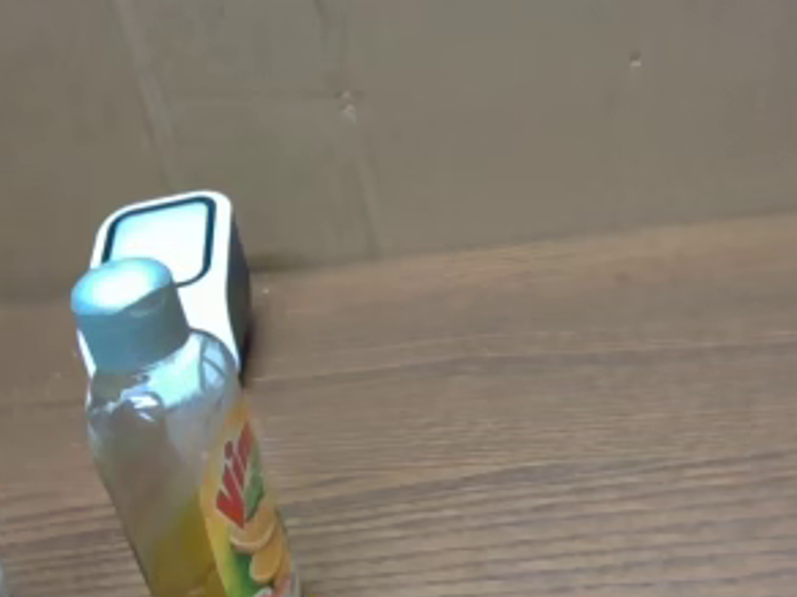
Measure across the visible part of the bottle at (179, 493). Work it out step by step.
Actual span ≈ 4.6 cm
Opposite edges: (119, 514), (261, 465)
Span in pixels = √((261 - 119)² + (514 - 465)²) = 150 px
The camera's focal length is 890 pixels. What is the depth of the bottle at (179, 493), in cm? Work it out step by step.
Depth = focal length · actual span / span in pixels = 890 · 4.6 / 150 = 27.3 cm
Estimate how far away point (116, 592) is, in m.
0.385
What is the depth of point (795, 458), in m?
0.374
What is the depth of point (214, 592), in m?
0.287
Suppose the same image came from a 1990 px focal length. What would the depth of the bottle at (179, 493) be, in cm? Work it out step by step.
Depth = focal length · actual span / span in pixels = 1990 · 4.6 / 150 = 61.0 cm
